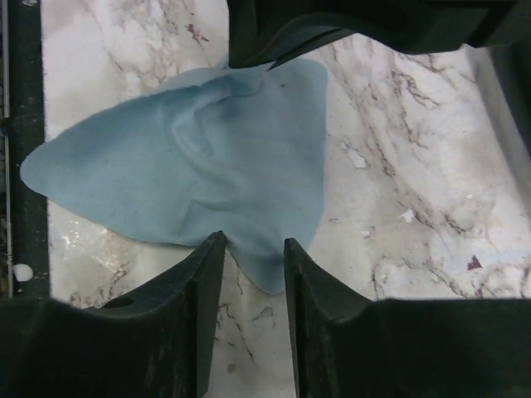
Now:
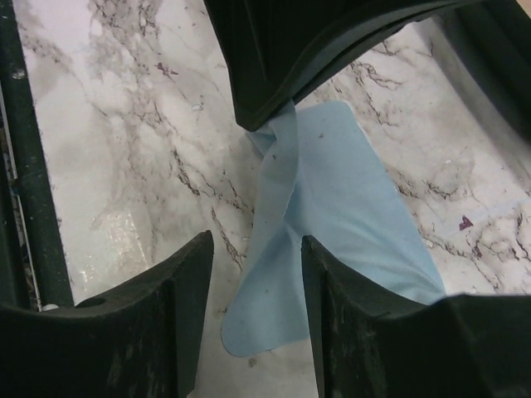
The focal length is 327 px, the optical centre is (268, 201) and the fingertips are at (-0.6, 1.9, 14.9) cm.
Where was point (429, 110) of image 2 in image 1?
[461, 139]
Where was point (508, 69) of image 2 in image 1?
out of view
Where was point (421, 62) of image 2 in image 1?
[463, 86]
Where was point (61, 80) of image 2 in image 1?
[78, 17]
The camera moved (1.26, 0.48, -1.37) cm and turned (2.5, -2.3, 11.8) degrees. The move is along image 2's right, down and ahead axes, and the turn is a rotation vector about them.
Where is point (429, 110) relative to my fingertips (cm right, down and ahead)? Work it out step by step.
Same point in image 1: (461, 139)
Lens distortion: small
Without the rotation = (461, 139) rotated by (-2.5, 2.3, -11.8) degrees = (461, 112)
Shift in x = 461 - 429 = 32 px
Pixels from centre = 461 - 268 = 193 px
Depth = (focal length × move right - pixels from centre × move ahead) / shift = (327 × 1.26 - 193 × (-1.37)) / 32 = (412.02 - (-264.41)) / 32 = 676.43 / 32 = 21.1 cm
Right of the camera = (x - centre x) × depth / focal length = (429 - 268) × 21.1 / 327 = 10.4 cm
Down from the camera = (y - centre y) × depth / focal length = (110 - 201) × 21.1 / 327 = -5.9 cm
From the fingertips = (right, down, depth) - fingertips = (10.4, -5.9, 21.1) - (-0.6, 1.9, 14.9) = (11.0, -7.8, 6.2) cm
Between the fingers? no
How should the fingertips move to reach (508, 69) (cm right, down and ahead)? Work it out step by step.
Same point in image 1: out of view, so can't triangulate
Depth by eye ≈ 18.7 cm
Right of the camera ≈ 14.0 cm
Down from the camera ≈ -7.7 cm
From the fingertips = (right, down, depth) - fingertips = (14.0, -7.7, 18.7) - (-0.6, 1.9, 14.9) = (14.6, -9.6, 3.8) cm
Between the fingers? no
